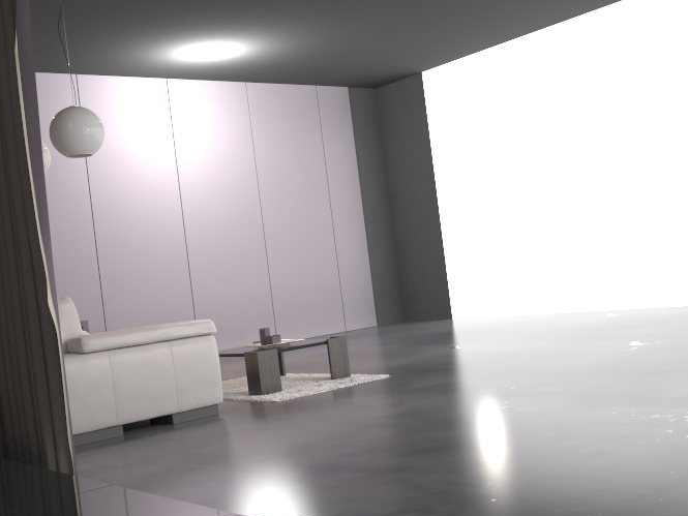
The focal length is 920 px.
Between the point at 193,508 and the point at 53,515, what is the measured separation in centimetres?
30

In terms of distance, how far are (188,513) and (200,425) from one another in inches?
126

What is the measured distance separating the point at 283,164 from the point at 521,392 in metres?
6.61

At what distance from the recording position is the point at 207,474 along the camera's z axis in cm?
349

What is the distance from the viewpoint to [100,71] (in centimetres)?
925

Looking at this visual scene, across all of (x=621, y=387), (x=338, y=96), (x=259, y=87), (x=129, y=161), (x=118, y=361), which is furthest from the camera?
(x=338, y=96)

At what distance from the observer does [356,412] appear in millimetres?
4569

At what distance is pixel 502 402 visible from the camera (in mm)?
4278

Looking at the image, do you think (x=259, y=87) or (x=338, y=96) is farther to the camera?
(x=338, y=96)

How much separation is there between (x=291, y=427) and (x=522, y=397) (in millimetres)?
1111

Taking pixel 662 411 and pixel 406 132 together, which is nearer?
pixel 662 411

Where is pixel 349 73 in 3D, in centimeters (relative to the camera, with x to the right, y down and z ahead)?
(6, -214, 1066)

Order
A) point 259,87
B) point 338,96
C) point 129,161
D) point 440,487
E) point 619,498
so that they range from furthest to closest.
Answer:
point 338,96 > point 259,87 > point 129,161 > point 440,487 > point 619,498

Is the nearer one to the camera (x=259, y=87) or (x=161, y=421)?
(x=161, y=421)

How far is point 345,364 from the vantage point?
6029 mm

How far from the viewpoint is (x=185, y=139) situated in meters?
9.93

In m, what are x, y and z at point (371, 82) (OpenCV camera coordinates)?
(0.35, -2.17, 11.28)

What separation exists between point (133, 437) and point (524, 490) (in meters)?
2.55

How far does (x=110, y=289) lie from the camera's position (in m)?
9.25

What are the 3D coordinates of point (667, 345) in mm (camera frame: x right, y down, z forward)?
(2018, 548, 5653)

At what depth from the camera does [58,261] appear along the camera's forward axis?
29.4 ft

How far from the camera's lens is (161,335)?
4912 millimetres

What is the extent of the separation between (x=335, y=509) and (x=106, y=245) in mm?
7014
